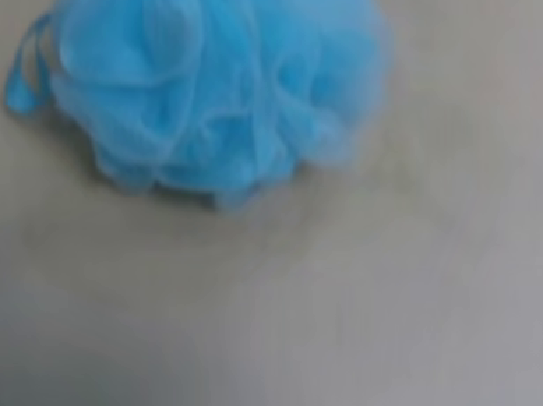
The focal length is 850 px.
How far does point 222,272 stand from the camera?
0.376 m

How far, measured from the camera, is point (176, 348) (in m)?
0.365

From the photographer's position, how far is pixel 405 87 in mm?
406

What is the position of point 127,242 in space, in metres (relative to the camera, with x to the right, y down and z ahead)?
(-0.063, 0.017, 0.385)

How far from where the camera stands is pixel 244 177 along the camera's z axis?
1.104ft

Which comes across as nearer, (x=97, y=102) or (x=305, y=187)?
(x=97, y=102)

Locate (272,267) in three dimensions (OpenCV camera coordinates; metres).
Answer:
(0.001, 0.028, 0.376)

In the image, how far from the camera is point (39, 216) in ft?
1.288

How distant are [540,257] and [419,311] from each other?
0.059 meters

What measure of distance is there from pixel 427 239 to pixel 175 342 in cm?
11.8

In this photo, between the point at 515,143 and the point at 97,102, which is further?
the point at 515,143

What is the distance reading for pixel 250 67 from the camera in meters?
0.312

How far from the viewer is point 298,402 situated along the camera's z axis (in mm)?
353

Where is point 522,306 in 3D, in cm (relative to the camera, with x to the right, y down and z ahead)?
(10.8, 4.4, 36.1)

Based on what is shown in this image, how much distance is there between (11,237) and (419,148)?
0.187 meters

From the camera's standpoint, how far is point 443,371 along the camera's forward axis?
353 millimetres

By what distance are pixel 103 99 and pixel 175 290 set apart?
9.3cm

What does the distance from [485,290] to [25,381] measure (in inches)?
7.73

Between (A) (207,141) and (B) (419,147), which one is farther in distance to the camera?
(B) (419,147)

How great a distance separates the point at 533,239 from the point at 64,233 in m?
0.208

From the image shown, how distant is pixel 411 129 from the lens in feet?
1.303
